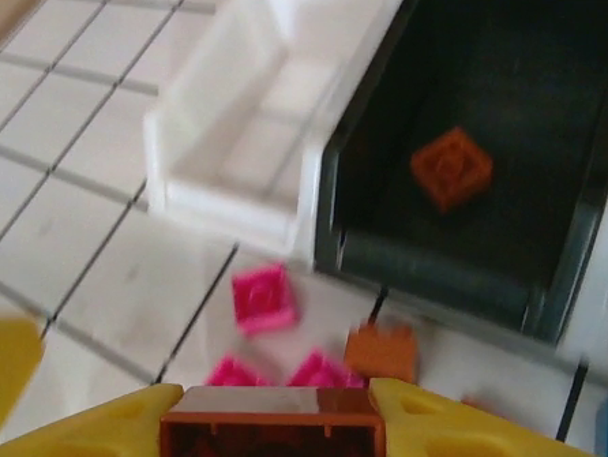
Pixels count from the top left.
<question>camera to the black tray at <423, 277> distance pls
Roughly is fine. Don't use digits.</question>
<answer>two hundred sixty-five millimetres</answer>
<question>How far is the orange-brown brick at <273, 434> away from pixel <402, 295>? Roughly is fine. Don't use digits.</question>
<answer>one hundred ninety-four millimetres</answer>
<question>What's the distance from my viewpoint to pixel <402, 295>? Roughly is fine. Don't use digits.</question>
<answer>two hundred seventy-three millimetres</answer>
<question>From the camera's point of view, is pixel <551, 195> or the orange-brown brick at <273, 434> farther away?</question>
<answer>pixel <551, 195></answer>
